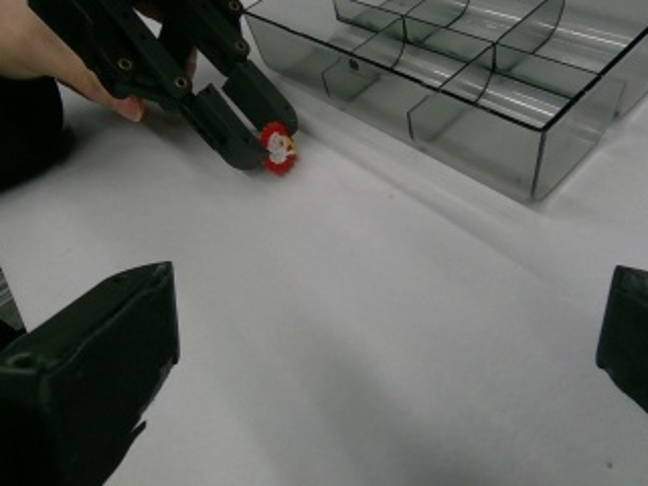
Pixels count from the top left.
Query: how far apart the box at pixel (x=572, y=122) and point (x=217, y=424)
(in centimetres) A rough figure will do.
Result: 16 centimetres
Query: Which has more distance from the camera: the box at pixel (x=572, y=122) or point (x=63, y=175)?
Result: point (x=63, y=175)
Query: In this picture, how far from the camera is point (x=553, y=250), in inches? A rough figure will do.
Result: 6 inches
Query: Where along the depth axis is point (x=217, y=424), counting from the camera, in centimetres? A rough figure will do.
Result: 16 centimetres
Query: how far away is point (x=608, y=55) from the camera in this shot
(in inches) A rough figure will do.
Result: 8 inches
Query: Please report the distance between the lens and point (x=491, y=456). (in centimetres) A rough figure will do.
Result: 13 centimetres
